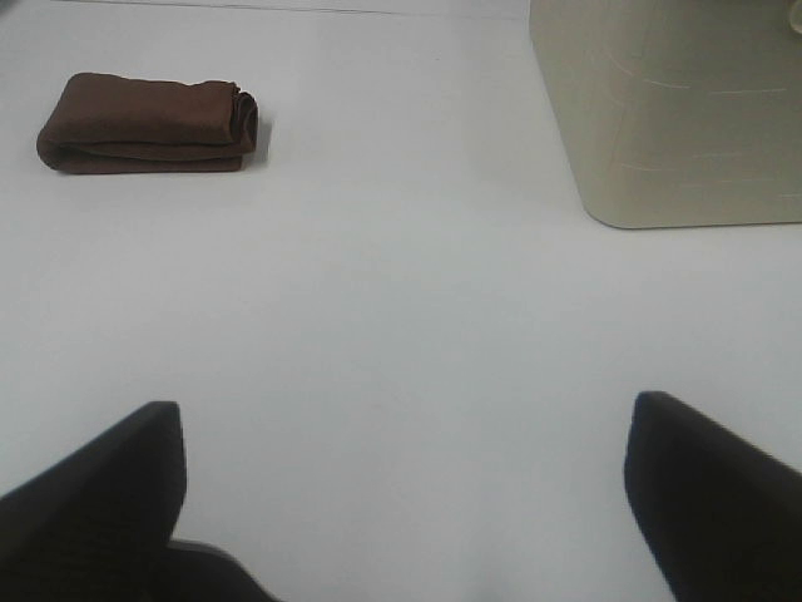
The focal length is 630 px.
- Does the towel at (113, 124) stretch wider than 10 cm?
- No.
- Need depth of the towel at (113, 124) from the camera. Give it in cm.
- Maybe 50.1 cm.
